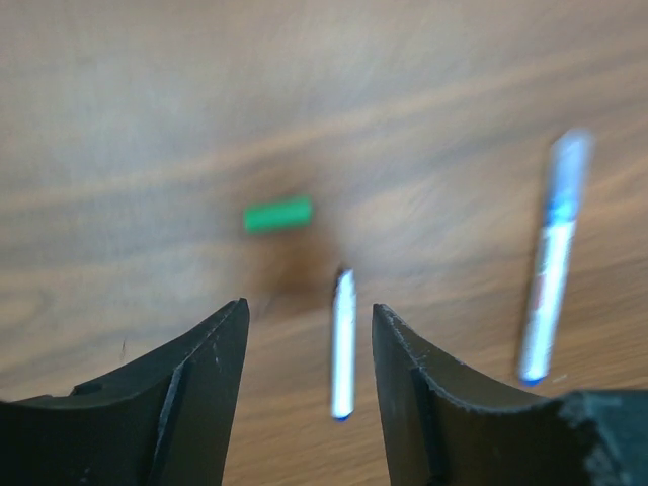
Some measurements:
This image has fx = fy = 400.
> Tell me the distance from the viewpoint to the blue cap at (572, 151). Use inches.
7.8 in
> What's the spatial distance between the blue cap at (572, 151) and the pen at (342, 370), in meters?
0.162 m
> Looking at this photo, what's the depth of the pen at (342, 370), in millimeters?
208 mm
